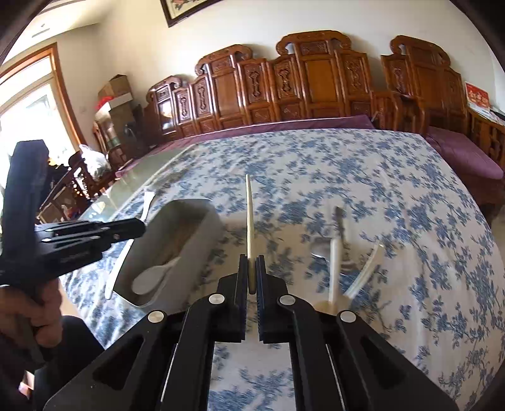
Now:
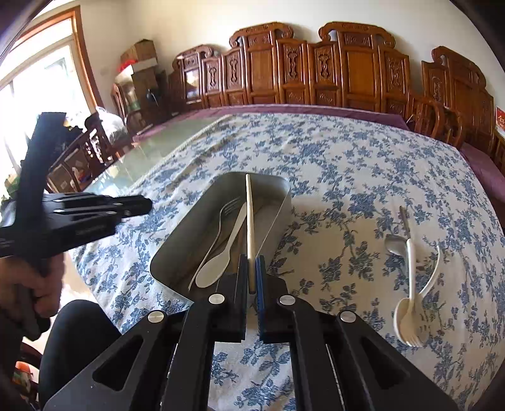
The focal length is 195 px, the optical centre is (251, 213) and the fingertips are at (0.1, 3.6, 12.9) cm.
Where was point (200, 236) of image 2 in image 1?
[151, 258]
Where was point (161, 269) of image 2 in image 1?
[123, 286]
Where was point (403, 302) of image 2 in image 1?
[321, 305]
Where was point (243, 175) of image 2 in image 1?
[182, 203]
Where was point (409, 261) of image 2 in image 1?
[332, 261]
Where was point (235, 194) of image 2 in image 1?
[179, 220]
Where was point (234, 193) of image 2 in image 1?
[178, 219]
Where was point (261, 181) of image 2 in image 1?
[196, 205]
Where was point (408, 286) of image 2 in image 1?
[330, 287]
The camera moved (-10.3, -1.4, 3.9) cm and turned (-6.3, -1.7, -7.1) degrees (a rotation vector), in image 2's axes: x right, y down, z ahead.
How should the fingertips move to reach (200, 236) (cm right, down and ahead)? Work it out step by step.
In image 1: (151, 258)
Lens distortion: too large to triangulate
Estimated depth ≈ 29.4 cm
Right of the camera = (x - centre x) · depth / focal length = (200 - 251) · 29.4 / 195 = -7.7 cm
Down from the camera = (y - centre y) · depth / focal length = (236 - 213) · 29.4 / 195 = 3.5 cm
Offset = (right, down, depth) - fingertips = (-7.7, 3.5, 29.4) - (0.1, 3.6, 12.9) = (-7.8, -0.1, 16.5) cm
Between the fingers? no
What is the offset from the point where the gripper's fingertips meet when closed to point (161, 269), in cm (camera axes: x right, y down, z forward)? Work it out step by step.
In image 1: (123, 286)
Lens distortion: too large to triangulate
Estimated depth ≈ 22.2 cm
Right of the camera ≈ -11.4 cm
Down from the camera ≈ 7.1 cm
Offset = (right, down, depth) - fingertips = (-11.4, 7.1, 22.2) - (0.1, 3.6, 12.9) = (-11.5, 3.5, 9.3) cm
Between the fingers? no
